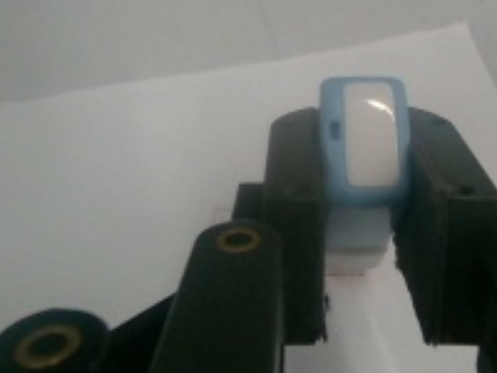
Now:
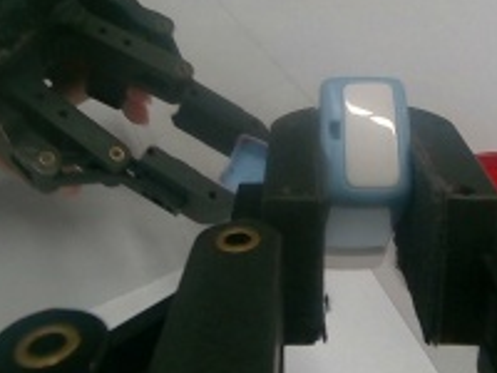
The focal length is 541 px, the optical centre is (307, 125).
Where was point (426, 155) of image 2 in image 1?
on the gripper
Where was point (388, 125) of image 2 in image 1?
moved
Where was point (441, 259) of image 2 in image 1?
on the gripper
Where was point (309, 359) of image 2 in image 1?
hidden
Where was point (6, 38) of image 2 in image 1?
out of view
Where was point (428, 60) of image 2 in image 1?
out of view
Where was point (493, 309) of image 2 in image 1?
on the gripper
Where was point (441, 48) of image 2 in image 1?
out of view
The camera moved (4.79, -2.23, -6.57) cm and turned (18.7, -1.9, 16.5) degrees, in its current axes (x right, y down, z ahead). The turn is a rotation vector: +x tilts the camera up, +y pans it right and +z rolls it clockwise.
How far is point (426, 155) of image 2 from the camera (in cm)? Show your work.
Same point in image 1: it moves with the camera, so can't triangulate
Estimated depth ≈ 8.6 cm
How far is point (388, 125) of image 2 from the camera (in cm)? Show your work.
Same point in image 1: it moved, so can't triangulate
Estimated depth ≈ 9.1 cm
